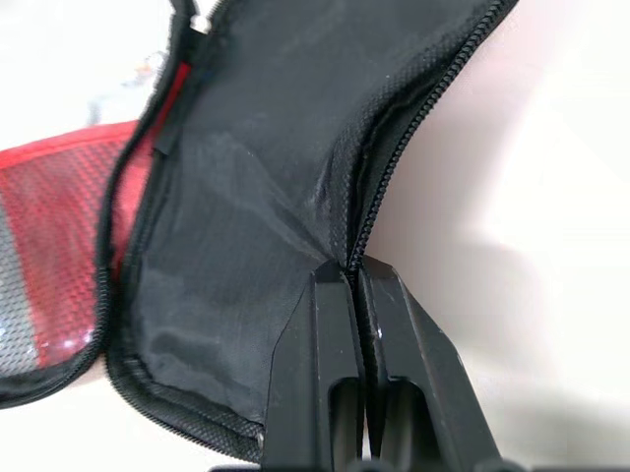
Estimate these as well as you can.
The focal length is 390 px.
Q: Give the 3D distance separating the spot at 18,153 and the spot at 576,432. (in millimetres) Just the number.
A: 269
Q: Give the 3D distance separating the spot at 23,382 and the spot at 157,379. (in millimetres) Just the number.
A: 68
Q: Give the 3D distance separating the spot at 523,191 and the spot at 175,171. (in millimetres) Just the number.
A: 133
